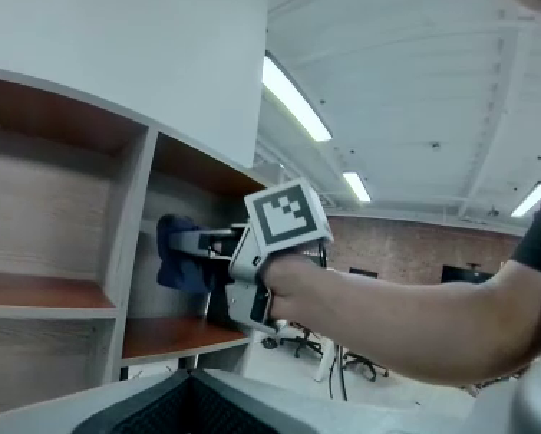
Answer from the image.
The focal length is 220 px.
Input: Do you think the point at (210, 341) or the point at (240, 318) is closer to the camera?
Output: the point at (240, 318)
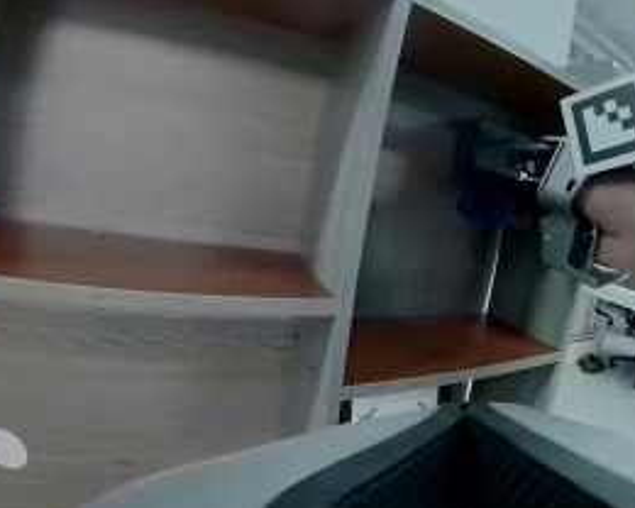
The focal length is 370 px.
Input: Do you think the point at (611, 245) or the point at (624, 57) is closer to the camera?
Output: the point at (611, 245)
